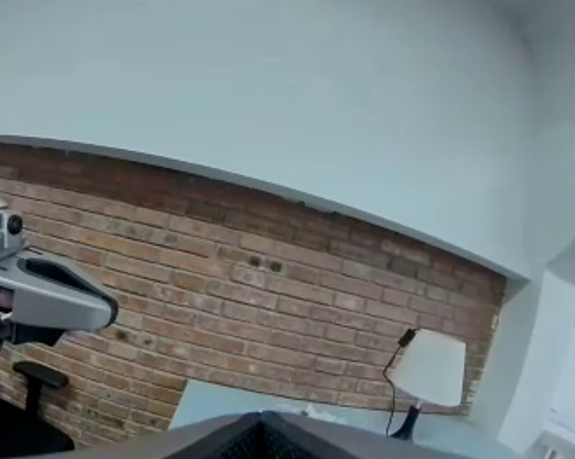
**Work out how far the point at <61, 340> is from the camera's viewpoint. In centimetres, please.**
About 65.3cm from the camera.

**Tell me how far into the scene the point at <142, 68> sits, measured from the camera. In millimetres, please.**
Approximately 706mm.

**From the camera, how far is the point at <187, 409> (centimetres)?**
Looks like 55.2cm.

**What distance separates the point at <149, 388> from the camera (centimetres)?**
I'd say 68.3cm.

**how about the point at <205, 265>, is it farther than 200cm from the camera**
Nope

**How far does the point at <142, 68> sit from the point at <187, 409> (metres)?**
It's about 1.017m.

